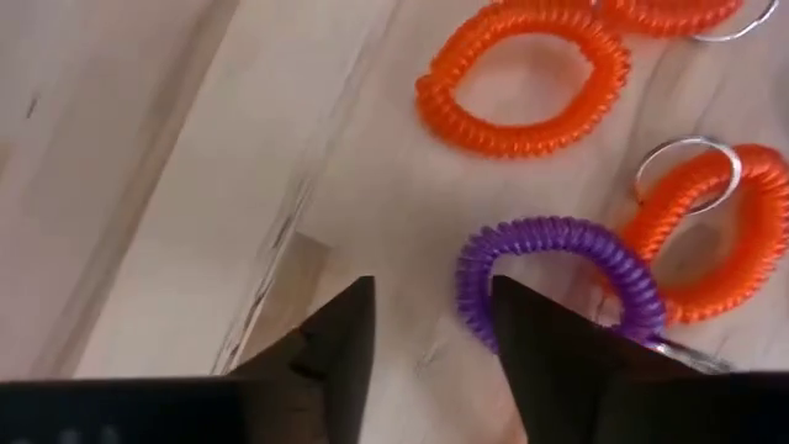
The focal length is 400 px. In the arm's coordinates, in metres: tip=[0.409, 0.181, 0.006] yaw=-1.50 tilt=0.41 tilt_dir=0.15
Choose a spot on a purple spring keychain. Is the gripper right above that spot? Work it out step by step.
Purple spring keychain: pixel (524, 236)
Spot straight below the gripper: (438, 285)
Offset right in the picture ≈ 0.022 m
Offset up in the picture ≈ 0.014 m
Picture right, in the arm's axes = (cos(yaw), sin(yaw)) = (cos(-1.50), sin(-1.50)) = (0.071, -0.997)
Picture up, in the arm's axes = (-sin(yaw), cos(yaw)) = (0.997, 0.071)
Move = offset right · picture right + offset up · picture up = 0.022 · (0.071, -0.997) + 0.014 · (0.997, 0.071) = (0.016, -0.021) m
New position = tip + move = (0.409, 0.181) + (0.016, -0.021) = (0.425, 0.160) m
Length of the move = √(0.016² + (-0.021)²) = 0.026 m
Lined up (within 0.02 m)? 0.026 ≥ 0.02, so no
